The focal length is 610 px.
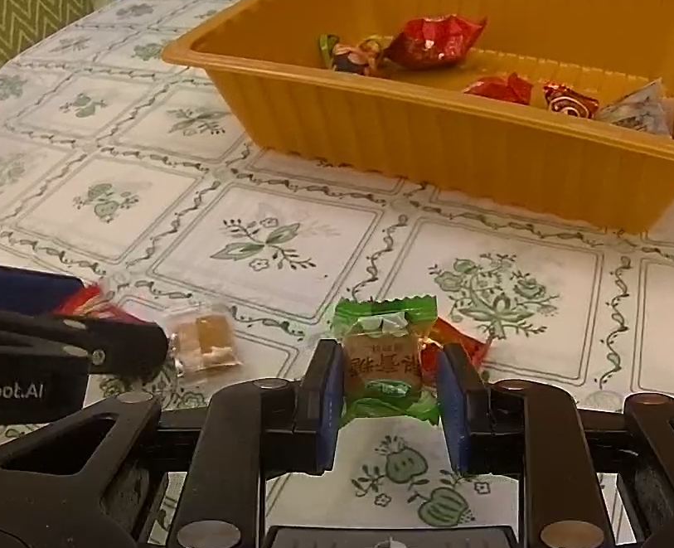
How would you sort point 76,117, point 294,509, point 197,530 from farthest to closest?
point 76,117, point 294,509, point 197,530

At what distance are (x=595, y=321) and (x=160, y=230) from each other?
19.5 centimetres

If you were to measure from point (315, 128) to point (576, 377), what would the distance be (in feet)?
0.547

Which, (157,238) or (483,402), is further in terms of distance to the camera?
(157,238)

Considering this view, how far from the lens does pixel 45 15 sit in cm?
107.2

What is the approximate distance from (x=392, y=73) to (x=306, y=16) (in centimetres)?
6.6

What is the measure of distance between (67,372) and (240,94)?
0.191 meters

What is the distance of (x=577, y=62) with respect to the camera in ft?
1.194

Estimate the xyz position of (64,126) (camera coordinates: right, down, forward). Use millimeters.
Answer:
(-184, -93, 377)

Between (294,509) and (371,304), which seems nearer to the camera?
(371,304)

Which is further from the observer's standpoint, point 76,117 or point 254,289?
point 76,117

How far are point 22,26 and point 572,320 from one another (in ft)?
3.931

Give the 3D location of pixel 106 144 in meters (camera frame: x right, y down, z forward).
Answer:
(-0.141, -0.075, 0.353)

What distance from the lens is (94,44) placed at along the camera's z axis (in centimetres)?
47.9

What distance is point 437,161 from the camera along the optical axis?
0.270m

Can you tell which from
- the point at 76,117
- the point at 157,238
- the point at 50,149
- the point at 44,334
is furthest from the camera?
the point at 76,117

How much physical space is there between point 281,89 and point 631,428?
0.231 metres

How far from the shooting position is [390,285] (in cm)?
24.4

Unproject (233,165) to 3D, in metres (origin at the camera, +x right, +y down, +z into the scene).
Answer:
(-0.055, -0.056, 0.321)

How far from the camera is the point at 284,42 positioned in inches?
13.85

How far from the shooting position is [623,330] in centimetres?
21.1

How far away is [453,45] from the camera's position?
0.357 m

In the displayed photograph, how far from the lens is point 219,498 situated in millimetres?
68
